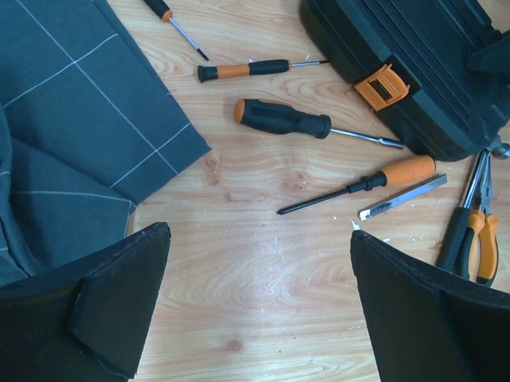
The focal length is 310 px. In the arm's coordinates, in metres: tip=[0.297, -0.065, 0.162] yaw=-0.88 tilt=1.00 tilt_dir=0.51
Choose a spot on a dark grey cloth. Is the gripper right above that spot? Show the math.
Dark grey cloth: pixel (96, 134)
Spot straight below the gripper: (214, 228)
Offset right in the image ≈ -0.105 m
Offset up in the image ≈ 0.075 m
Image right, in the arm's axes = (cos(yaw), sin(yaw)) = (cos(-0.88), sin(-0.88)) = (0.637, -0.771)
Image up, in the arm's axes = (-sin(yaw), cos(yaw)) = (0.771, 0.637)
Move = offset right × image right + offset up × image up = -0.105 × (0.637, -0.771) + 0.075 × (0.771, 0.637) = (-0.009, 0.129) m
Goal = tip + move = (0.297, -0.065) + (-0.009, 0.129) = (0.288, 0.064) m
Length of the move = √((-0.009)² + 0.129²) = 0.129 m
Lined up (within 0.02 m)? 0.129 ≥ 0.02, so no
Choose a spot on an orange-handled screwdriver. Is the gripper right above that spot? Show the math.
Orange-handled screwdriver: pixel (411, 170)
Spot straight below the gripper: (214, 228)
Offset right in the image ≈ 0.206 m
Offset up in the image ≈ 0.067 m
Image right, in the arm's axes = (cos(yaw), sin(yaw)) = (cos(-0.88), sin(-0.88)) = (0.637, -0.771)
Image up, in the arm's axes = (-sin(yaw), cos(yaw)) = (0.771, 0.637)
Move = offset right × image right + offset up × image up = 0.206 × (0.637, -0.771) + 0.067 × (0.771, 0.637) = (0.183, -0.116) m
Goal = tip + move = (0.297, -0.065) + (0.183, -0.116) = (0.480, -0.181) m
Length of the move = √(0.183² + (-0.116)²) = 0.217 m
Lined up (within 0.02 m)? 0.217 ≥ 0.02, so no
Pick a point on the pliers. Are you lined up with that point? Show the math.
Pliers: pixel (482, 223)
Spot straight below the gripper: (214, 228)
Offset right in the image ≈ 0.316 m
Offset up in the image ≈ 0.013 m
Image right, in the arm's axes = (cos(yaw), sin(yaw)) = (cos(-0.88), sin(-0.88)) = (0.637, -0.771)
Image up, in the arm's axes = (-sin(yaw), cos(yaw)) = (0.771, 0.637)
Move = offset right × image right + offset up × image up = 0.316 × (0.637, -0.771) + 0.013 × (0.771, 0.637) = (0.211, -0.235) m
Goal = tip + move = (0.297, -0.065) + (0.211, -0.235) = (0.508, -0.300) m
Length of the move = √(0.211² + (-0.235)²) = 0.316 m
Lined up (within 0.02 m)? 0.316 ≥ 0.02, so no
